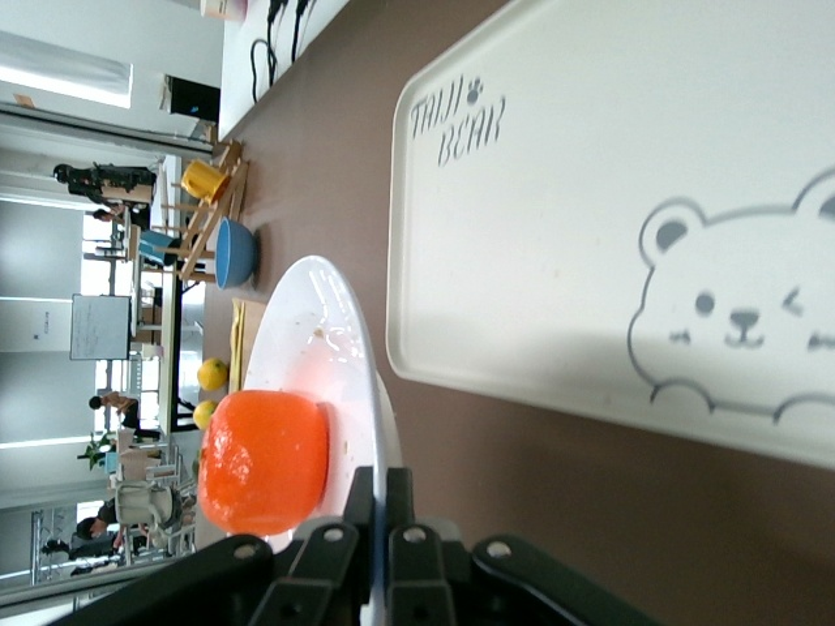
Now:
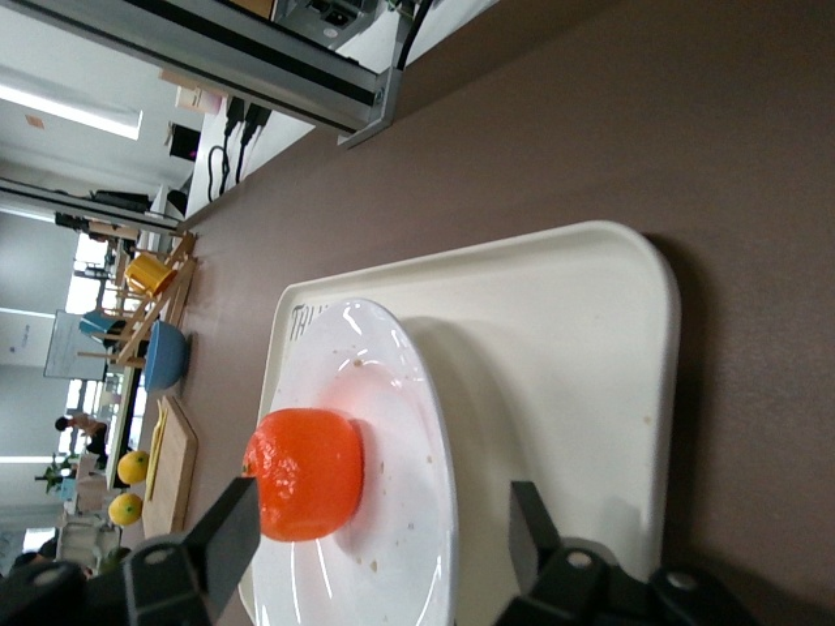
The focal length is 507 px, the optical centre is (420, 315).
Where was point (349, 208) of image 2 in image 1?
out of view
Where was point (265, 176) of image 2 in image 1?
[339, 25]
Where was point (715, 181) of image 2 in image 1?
out of view
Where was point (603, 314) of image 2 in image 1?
out of view
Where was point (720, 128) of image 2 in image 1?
out of view
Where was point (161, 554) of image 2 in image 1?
on the gripper
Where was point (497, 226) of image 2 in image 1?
out of view
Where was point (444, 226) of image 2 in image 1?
out of view
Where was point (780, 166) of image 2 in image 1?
out of view
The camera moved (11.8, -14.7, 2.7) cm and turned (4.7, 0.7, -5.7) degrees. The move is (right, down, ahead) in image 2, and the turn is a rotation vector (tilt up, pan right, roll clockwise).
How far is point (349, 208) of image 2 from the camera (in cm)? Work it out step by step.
Same point in image 1: out of view, so can't triangulate
Depth by eye ~ 38.8 cm
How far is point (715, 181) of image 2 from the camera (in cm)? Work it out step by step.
Same point in image 1: out of view, so can't triangulate
Depth by eye ~ 15.2 cm
